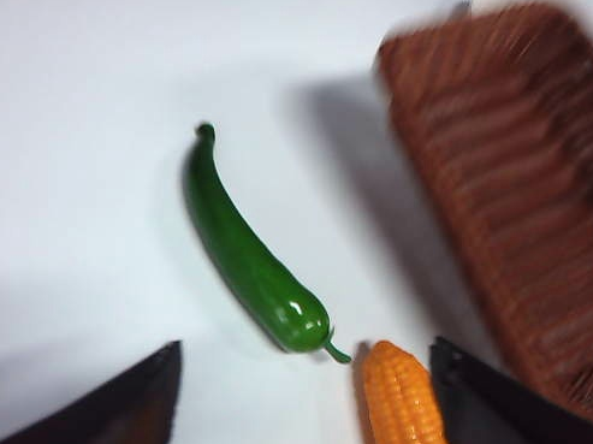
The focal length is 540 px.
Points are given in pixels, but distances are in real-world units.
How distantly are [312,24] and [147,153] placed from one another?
9.23 inches

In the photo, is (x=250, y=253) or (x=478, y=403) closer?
(x=478, y=403)

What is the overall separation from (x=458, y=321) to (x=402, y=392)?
13.1 centimetres

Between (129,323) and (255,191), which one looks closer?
(129,323)

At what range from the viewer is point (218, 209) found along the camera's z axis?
0.32 meters

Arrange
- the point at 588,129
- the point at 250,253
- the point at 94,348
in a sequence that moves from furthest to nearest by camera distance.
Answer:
the point at 588,129
the point at 250,253
the point at 94,348

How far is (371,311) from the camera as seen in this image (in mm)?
366

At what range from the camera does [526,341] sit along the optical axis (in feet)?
0.94

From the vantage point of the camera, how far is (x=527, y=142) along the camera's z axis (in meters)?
0.41

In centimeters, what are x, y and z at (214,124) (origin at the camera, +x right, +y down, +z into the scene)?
(-5.7, -6.8, 38.5)

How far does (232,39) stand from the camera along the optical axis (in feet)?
1.45

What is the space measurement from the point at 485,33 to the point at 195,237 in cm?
25.0

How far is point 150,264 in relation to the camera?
1.018 ft

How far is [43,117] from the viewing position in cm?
32.4

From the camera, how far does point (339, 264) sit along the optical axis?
375mm

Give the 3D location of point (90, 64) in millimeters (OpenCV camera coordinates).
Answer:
(-131, -101, 359)

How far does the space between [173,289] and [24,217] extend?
8.5 centimetres
